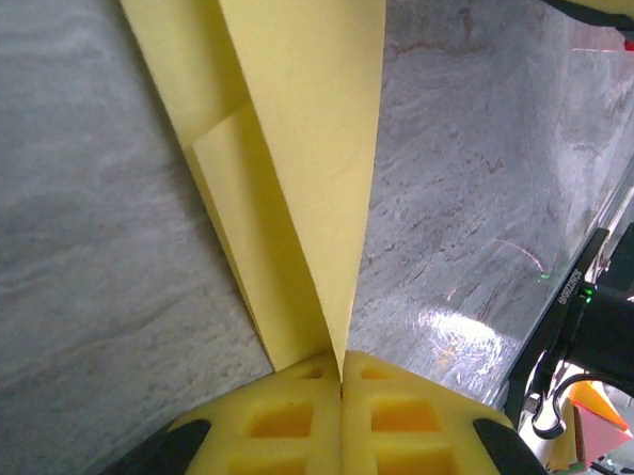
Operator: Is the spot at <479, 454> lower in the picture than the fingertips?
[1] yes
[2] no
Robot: [1] yes
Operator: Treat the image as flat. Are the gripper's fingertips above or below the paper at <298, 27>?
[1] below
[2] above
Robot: [1] below
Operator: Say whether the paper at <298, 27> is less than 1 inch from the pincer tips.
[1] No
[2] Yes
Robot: [1] No
